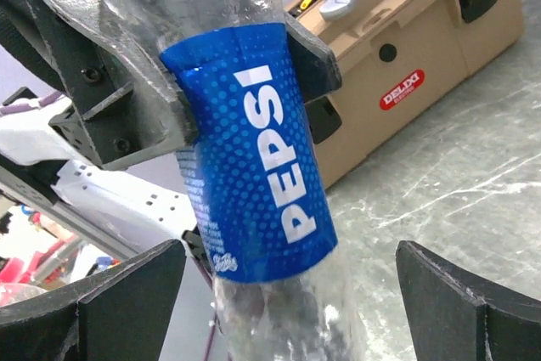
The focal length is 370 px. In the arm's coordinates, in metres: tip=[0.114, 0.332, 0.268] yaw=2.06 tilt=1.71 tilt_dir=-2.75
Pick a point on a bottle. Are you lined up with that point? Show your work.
Bottle: pixel (289, 322)
Going straight down, the gripper lands at: (290, 248)
Error right in the image ≈ 0.003 m
Error up in the image ≈ -0.035 m
Image right, in the arm's axes = (cos(yaw), sin(yaw)) = (cos(2.06), sin(2.06)) = (-0.470, 0.883)
Image up, in the arm's axes = (-sin(yaw), cos(yaw)) = (-0.883, -0.470)
Move = error right · image right + error up · image up = 0.003 · (-0.470, 0.883) + (-0.035) · (-0.883, -0.470) = (0.029, 0.019) m
Goal = tip + move = (0.114, 0.332) + (0.029, 0.019) = (0.143, 0.351) m
Distance to move = √(0.029² + 0.019²) = 0.035 m
Lined up (within 0.02 m)? 0.035 ≥ 0.02, so no
